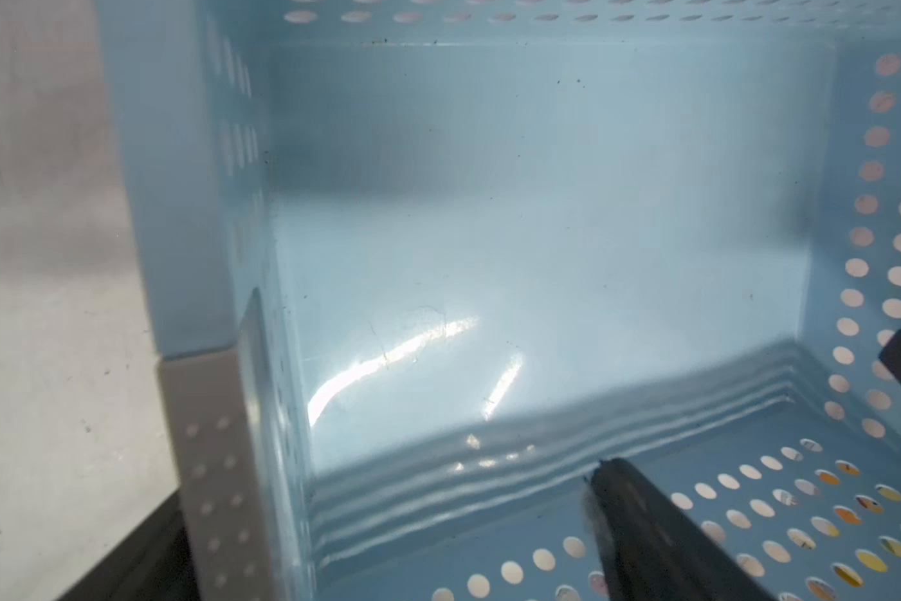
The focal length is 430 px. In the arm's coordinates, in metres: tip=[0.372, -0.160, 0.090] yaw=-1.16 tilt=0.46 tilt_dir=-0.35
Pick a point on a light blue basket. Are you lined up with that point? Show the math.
Light blue basket: pixel (555, 134)
Spot straight below the gripper: (363, 359)
Offset right in the image: about 0.077 m
Offset up in the image: about 0.077 m
Image right, in the arm's axes = (cos(yaw), sin(yaw)) = (cos(-1.16), sin(-1.16)) = (0.399, -0.917)
Image up, in the arm's axes = (-sin(yaw), cos(yaw)) = (0.917, 0.399)
Move = offset right * image right + offset up * image up = 0.077 * (0.399, -0.917) + 0.077 * (0.917, 0.399) = (0.101, -0.040) m
Target = tip + move = (0.372, -0.160) + (0.101, -0.040) = (0.473, -0.200) m
Distance to move = sqrt(0.101^2 + (-0.040)^2) = 0.109 m
Lined up (within 0.02 m)? 0.109 >= 0.02, so no
